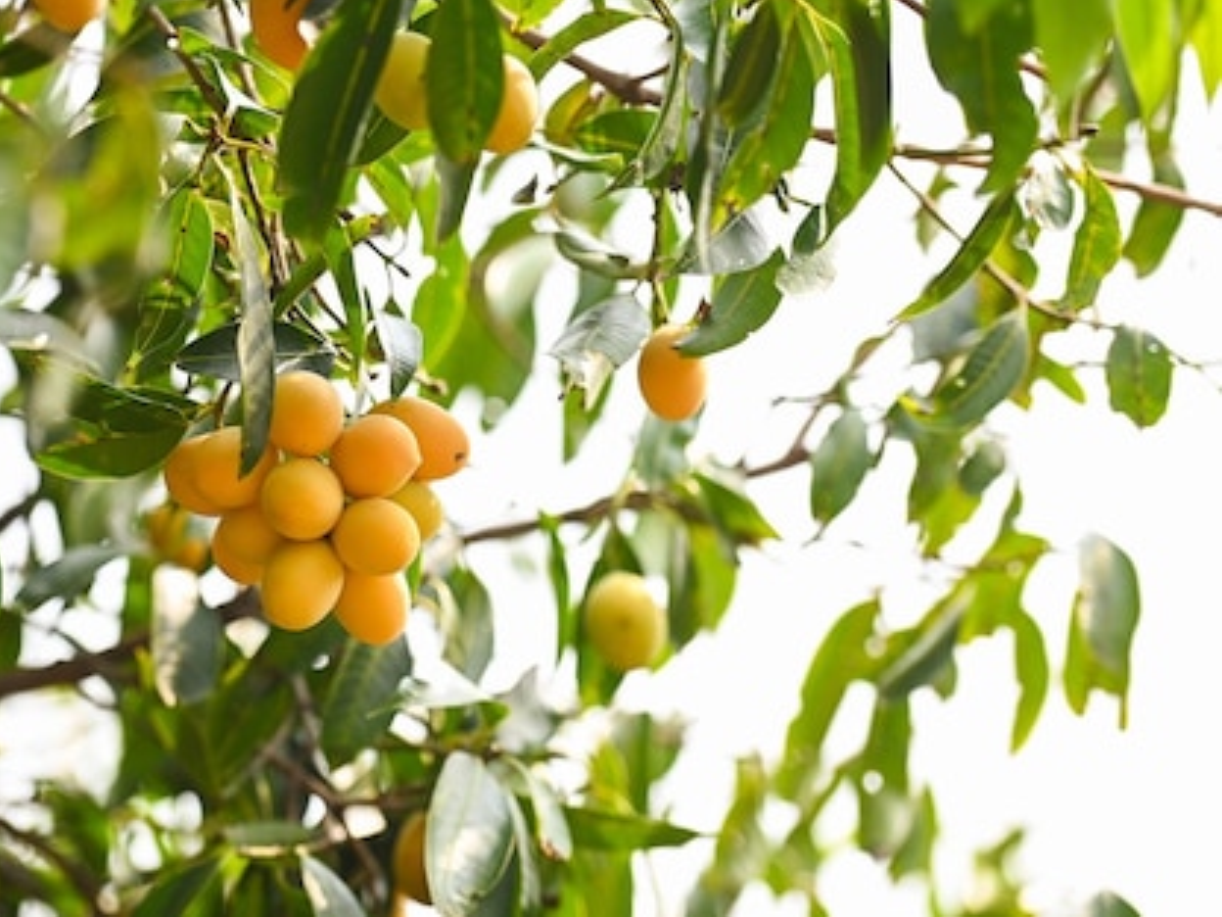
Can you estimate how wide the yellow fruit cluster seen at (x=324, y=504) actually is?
Probably around 0.11 metres.

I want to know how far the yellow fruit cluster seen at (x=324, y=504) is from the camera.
1.35 metres from the camera.

